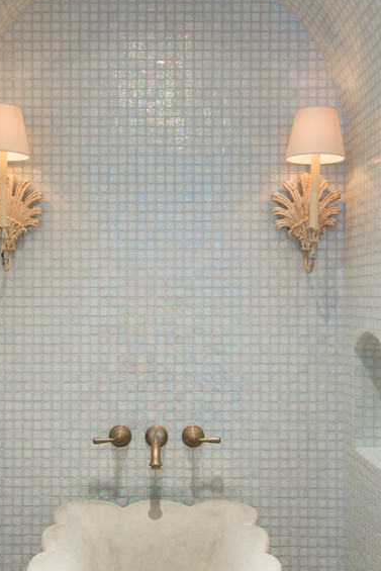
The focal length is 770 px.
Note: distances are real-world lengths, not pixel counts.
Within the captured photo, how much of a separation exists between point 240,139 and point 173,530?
122 centimetres

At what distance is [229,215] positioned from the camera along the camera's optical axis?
2.48 m

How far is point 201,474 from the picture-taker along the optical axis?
8.00ft

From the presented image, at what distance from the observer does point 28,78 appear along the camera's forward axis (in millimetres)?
2453

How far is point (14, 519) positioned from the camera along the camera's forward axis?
7.94ft

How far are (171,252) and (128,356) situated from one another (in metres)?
0.36

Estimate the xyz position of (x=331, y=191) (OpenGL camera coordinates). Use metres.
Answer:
(0.45, 0.30, -2.48)

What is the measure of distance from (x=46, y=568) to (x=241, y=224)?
4.02 feet

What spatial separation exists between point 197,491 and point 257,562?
645mm

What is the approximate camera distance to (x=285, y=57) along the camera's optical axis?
8.17 ft

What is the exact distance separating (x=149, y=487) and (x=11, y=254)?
0.86m

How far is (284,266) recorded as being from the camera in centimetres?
248

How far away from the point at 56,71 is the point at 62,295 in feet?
2.34

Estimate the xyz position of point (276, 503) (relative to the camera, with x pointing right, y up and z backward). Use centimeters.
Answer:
(27, -69, -245)

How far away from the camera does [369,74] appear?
2152 mm

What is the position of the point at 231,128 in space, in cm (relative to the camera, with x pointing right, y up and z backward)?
(13, 50, -248)

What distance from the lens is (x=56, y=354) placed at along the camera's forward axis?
2.43 m

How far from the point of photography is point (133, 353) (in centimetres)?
244
